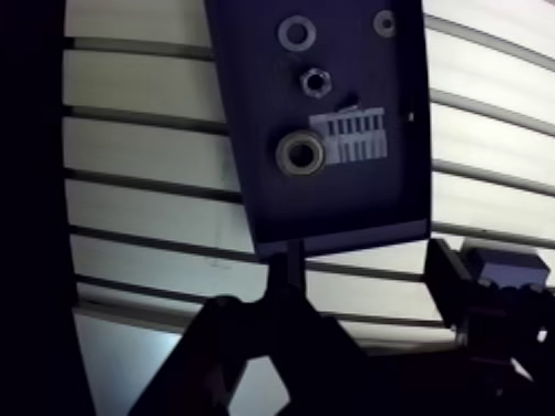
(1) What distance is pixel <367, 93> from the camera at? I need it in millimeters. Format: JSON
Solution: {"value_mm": 267}
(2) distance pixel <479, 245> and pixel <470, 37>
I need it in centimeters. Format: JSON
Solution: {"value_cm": 17.1}
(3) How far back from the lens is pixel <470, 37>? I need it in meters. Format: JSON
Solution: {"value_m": 0.258}
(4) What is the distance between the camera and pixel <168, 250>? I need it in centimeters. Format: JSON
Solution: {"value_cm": 33.1}
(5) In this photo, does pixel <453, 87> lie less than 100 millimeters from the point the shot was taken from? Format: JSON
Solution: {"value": false}
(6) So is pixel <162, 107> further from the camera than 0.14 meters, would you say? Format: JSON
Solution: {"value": true}
